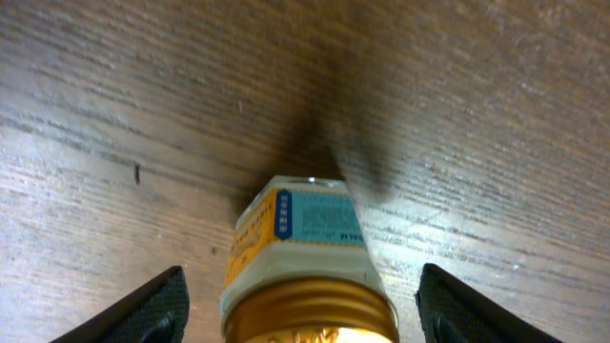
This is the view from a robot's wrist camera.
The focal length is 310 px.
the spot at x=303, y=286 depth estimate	6.1 centimetres
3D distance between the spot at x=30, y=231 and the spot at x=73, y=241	1.3 centimetres
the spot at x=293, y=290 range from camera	6.0 centimetres
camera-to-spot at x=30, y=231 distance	10.4 centimetres
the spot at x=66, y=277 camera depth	11.6 centimetres
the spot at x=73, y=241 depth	10.7 centimetres
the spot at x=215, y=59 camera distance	7.9 centimetres
